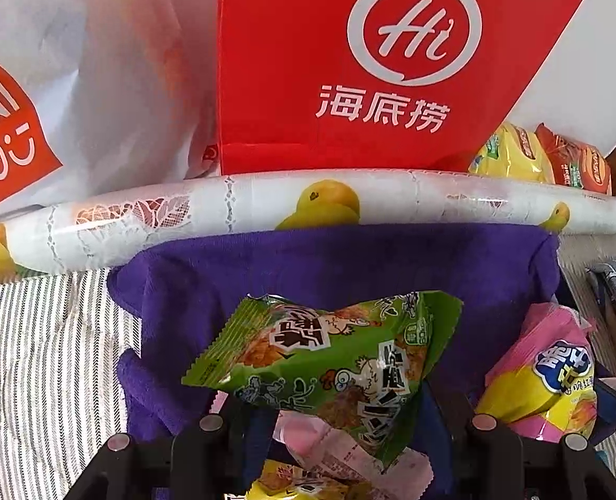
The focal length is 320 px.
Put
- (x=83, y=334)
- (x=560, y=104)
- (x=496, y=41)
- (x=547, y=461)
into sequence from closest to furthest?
(x=547, y=461) → (x=496, y=41) → (x=83, y=334) → (x=560, y=104)

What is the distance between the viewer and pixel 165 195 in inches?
6.97

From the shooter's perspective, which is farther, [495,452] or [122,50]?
[122,50]

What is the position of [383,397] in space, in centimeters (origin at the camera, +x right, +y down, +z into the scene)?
(2.2, 4.3, 8.6)

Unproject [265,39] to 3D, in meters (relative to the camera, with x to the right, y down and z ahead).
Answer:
(-0.027, -0.119, 0.153)

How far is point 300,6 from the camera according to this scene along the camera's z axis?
136mm

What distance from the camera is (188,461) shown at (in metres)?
0.060

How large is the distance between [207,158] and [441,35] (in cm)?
19.7

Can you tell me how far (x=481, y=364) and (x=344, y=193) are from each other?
0.160 m

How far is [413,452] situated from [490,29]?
0.266 metres

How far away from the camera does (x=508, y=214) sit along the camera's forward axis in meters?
0.236

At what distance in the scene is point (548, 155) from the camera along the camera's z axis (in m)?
0.350

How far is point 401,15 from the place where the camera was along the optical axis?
0.467ft

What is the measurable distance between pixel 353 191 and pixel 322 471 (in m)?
0.164

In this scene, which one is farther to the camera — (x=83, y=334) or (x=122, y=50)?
(x=83, y=334)

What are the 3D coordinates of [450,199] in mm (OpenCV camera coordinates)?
(102, -38, 217)

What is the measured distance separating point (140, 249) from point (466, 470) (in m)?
0.195

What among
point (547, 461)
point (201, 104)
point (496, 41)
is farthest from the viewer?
point (201, 104)

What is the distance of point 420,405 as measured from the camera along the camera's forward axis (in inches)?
3.57

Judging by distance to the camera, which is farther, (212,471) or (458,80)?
(458,80)

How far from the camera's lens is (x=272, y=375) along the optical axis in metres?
0.080

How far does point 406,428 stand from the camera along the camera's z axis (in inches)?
3.75

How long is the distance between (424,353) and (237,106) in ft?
0.594
